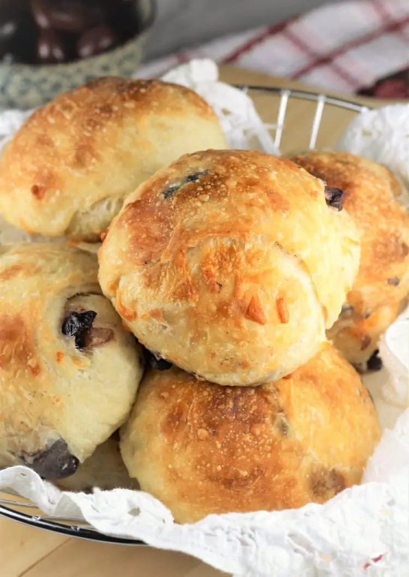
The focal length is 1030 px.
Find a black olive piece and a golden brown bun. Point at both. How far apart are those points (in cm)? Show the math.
Black olive piece: pixel (52, 461), depth: about 34.2 cm
Golden brown bun: pixel (251, 438), depth: about 34.1 cm
Offset across the image: about 6.6 cm
Depth offset = 34.2 - 34.1 = 0.1 cm
Distance = sqrt(offset across the image^2 + depth offset^2) = sqrt(6.6^2 + 0.1^2) = 6.6 cm
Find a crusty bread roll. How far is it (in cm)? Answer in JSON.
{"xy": [230, 266], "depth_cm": 32.7}
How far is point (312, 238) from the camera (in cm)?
33.8
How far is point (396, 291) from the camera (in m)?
0.39
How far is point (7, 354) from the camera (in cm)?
34.4
